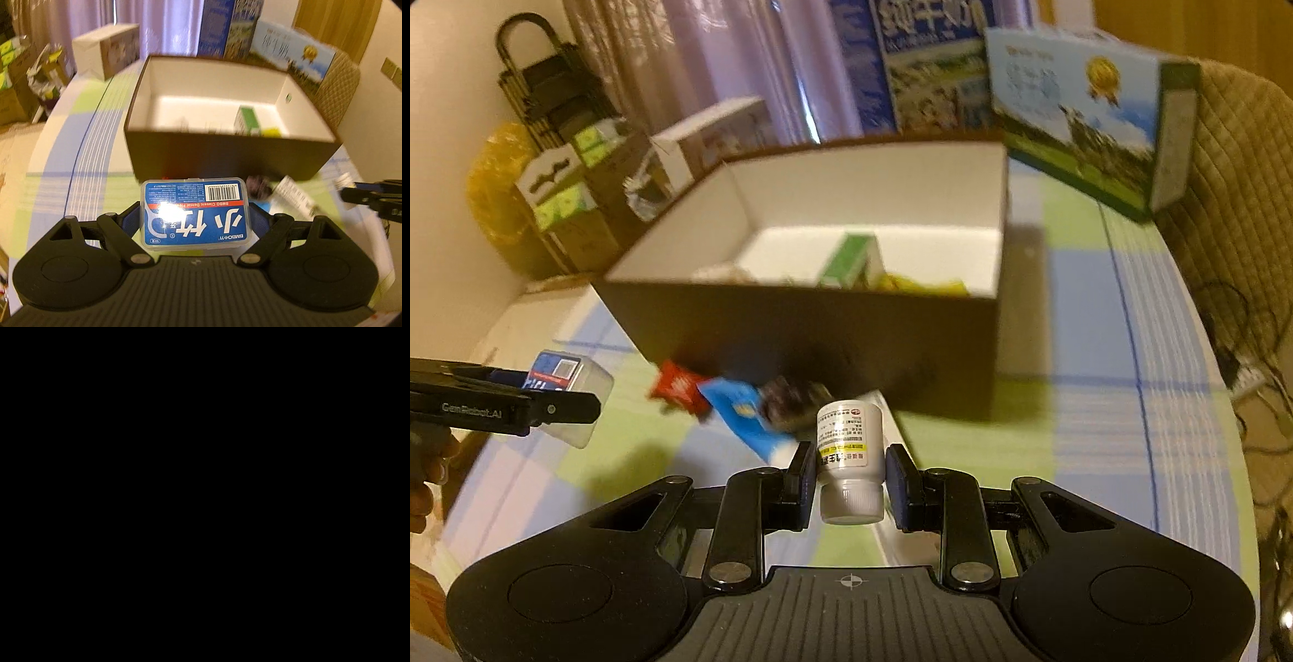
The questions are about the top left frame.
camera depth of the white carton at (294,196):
287 millimetres
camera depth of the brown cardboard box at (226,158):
254 millimetres
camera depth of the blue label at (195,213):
128 millimetres
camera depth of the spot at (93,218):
249 millimetres
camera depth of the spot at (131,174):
307 millimetres
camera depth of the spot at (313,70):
452 millimetres
